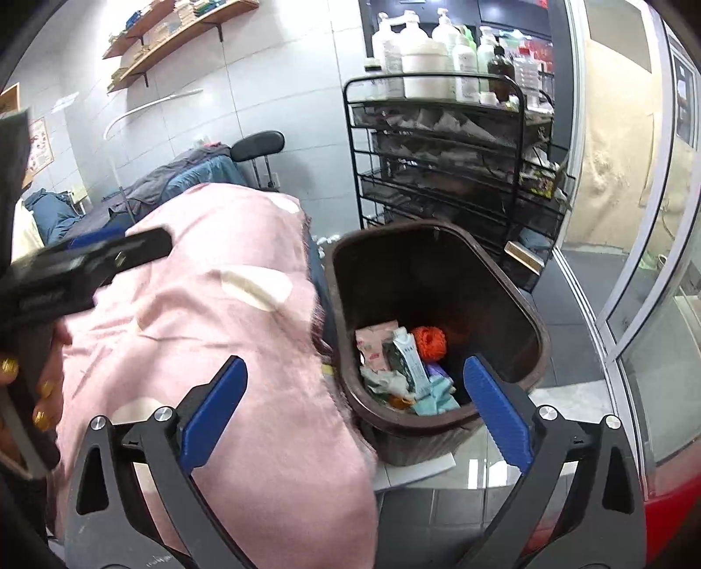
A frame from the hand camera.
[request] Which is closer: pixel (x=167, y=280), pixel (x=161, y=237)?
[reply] Pixel (x=161, y=237).
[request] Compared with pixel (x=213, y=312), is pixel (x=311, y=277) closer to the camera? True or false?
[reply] False.
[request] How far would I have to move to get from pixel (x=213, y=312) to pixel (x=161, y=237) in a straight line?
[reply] Around 9.2cm.
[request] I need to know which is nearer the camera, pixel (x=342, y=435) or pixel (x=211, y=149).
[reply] Pixel (x=342, y=435).
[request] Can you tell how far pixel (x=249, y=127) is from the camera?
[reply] Around 119.7cm.
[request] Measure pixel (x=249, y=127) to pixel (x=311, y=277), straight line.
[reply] Around 127.9cm.
